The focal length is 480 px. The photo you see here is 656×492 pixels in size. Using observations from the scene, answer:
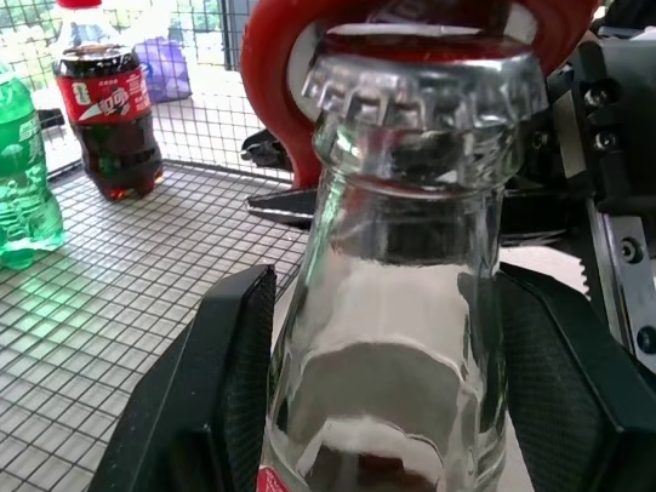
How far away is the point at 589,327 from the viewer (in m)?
0.07

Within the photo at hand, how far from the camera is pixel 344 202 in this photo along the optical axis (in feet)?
0.25

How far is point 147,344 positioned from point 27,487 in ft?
0.27

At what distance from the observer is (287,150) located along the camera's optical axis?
0.274ft

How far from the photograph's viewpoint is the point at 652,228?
0.11 meters

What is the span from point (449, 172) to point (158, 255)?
28.7 cm

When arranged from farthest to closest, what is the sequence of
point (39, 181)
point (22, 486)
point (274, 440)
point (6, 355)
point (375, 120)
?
point (39, 181), point (6, 355), point (22, 486), point (274, 440), point (375, 120)

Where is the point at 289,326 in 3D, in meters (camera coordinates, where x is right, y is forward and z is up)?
(-0.007, 0.088, -0.015)

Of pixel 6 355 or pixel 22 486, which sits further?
pixel 6 355

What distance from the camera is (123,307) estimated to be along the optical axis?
0.911 ft

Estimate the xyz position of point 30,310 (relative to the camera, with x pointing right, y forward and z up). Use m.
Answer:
(-0.170, 0.274, -0.037)

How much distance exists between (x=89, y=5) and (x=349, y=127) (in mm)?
330

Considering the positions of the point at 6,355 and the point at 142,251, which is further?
the point at 142,251

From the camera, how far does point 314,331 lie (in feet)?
0.27

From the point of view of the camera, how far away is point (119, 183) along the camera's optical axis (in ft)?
1.23

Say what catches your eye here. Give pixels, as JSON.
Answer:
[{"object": "glass bottle", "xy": [392, 318]}, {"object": "crimped metal cap", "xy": [416, 75]}]

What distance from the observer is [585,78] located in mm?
104

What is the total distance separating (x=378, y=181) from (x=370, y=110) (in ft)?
0.04
